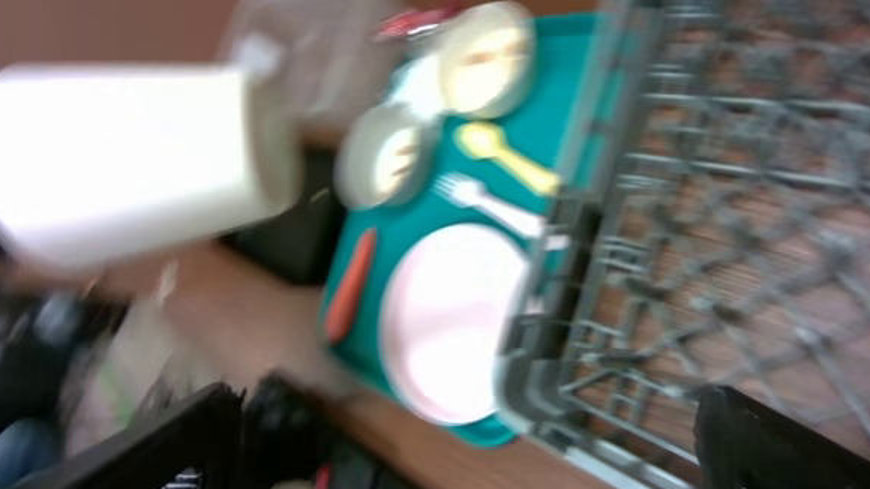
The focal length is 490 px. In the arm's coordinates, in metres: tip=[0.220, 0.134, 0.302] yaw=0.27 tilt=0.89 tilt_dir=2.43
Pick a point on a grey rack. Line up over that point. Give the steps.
Grey rack: at (750, 276)
Where the gripper would land: (718, 383)
Error right in the picture ≈ 0.030 m
Error up in the picture ≈ 0.072 m
Picture right, in the arm's axes = (cos(yaw), sin(yaw)) = (cos(0.27), sin(0.27)) = (0.964, 0.267)
Picture up, in the arm's axes = (-sin(yaw), cos(yaw)) = (-0.267, 0.964)
Move = error right × picture right + error up × picture up = 0.030 × (0.964, 0.267) + 0.072 × (-0.267, 0.964) = (0.010, 0.077) m
Goal = tip + move = (0.220, 0.134) + (0.010, 0.077) = (0.230, 0.211) m
Distance to move = √(0.010² + 0.077²) = 0.078 m
Lined up already (within 0.02 m)? 0.078 ≥ 0.02, so no
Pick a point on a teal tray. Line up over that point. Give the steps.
Teal tray: at (534, 126)
Where the gripper would land: (718, 383)
Error right in the picture ≈ -0.136 m
Error up in the picture ≈ 0.240 m
Picture right, in the arm's axes = (cos(yaw), sin(yaw)) = (cos(0.27), sin(0.27)) = (0.964, 0.267)
Picture up, in the arm's axes = (-sin(yaw), cos(yaw)) = (-0.267, 0.964)
Move = error right × picture right + error up × picture up = -0.136 × (0.964, 0.267) + 0.240 × (-0.267, 0.964) = (-0.195, 0.195) m
Goal = tip + move = (0.220, 0.134) + (-0.195, 0.195) = (0.025, 0.329) m
Distance to move = √((-0.195)² + 0.195²) = 0.276 m
Lined up already (within 0.02 m)? 0.276 ≥ 0.02, so no
